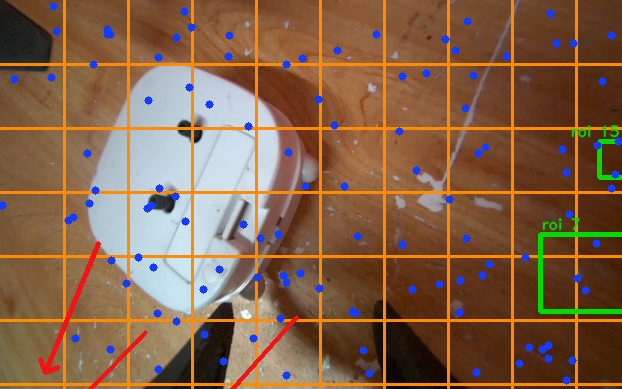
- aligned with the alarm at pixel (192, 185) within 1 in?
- Nope
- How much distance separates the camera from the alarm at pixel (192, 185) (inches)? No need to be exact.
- About 3 in
